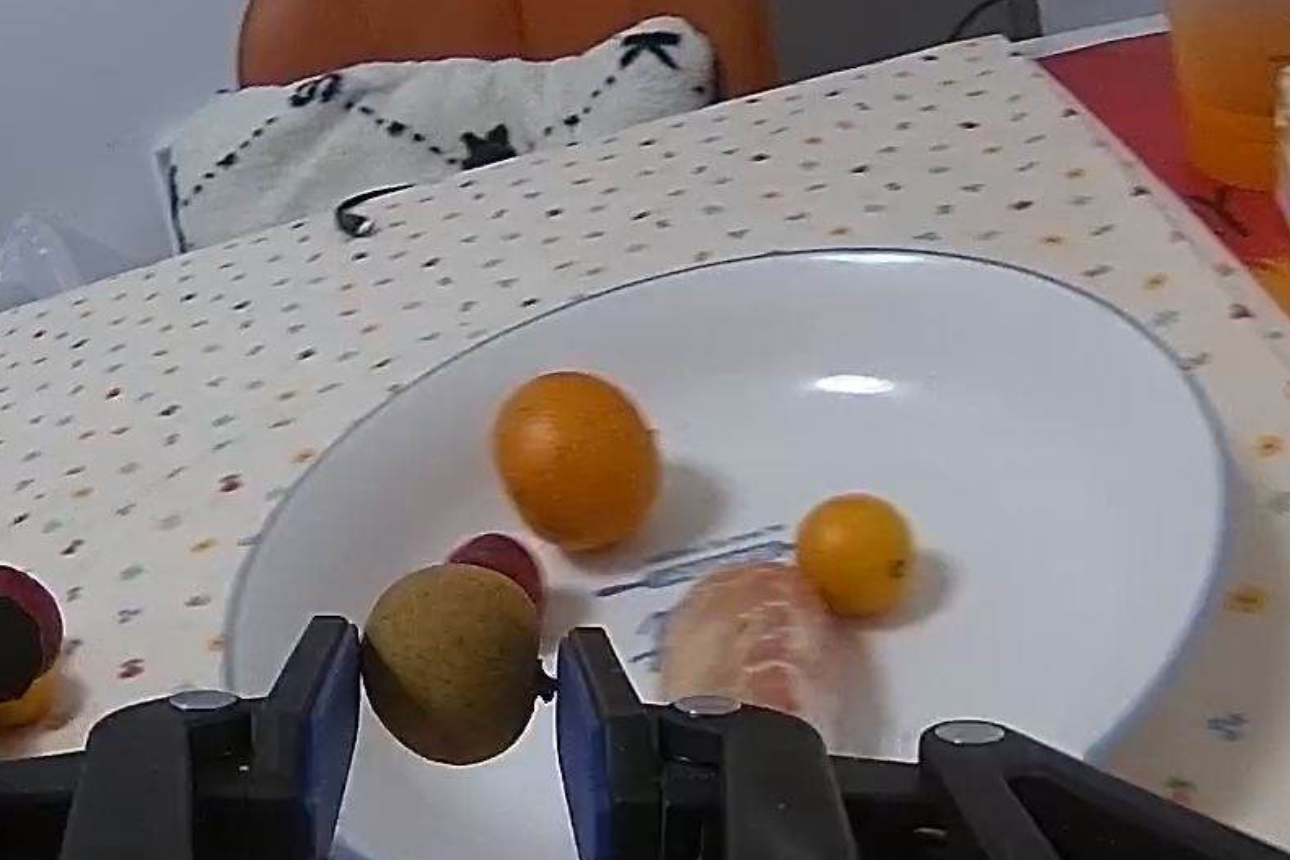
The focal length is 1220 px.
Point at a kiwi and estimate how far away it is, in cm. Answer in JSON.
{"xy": [453, 637], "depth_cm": 13.4}
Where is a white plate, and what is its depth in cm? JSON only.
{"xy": [1051, 453], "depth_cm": 24.4}
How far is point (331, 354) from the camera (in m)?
0.451
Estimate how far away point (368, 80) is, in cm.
94.5
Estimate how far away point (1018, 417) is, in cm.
25.7
